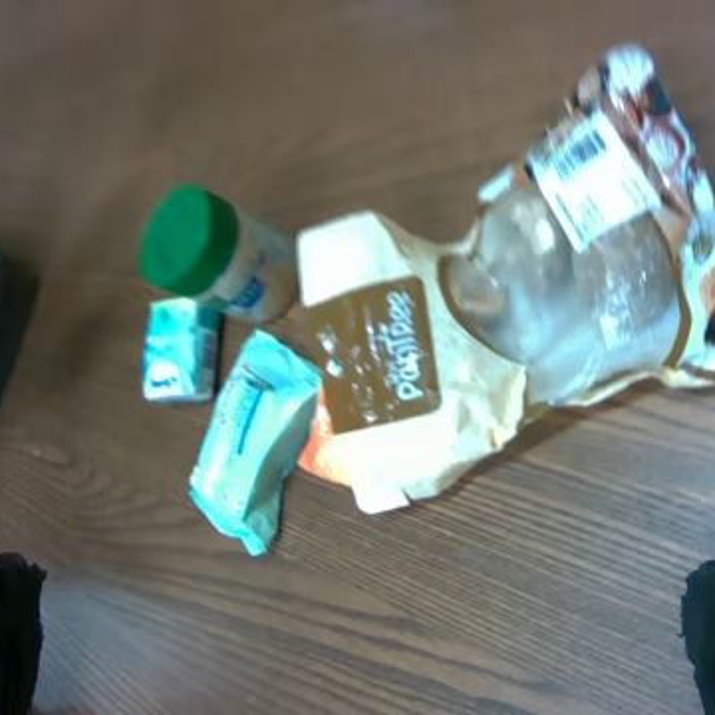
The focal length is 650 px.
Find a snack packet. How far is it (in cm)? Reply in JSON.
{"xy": [257, 433], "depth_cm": 37.5}
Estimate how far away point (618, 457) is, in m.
0.28
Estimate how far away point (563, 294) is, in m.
0.28
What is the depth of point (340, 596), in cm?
35.1
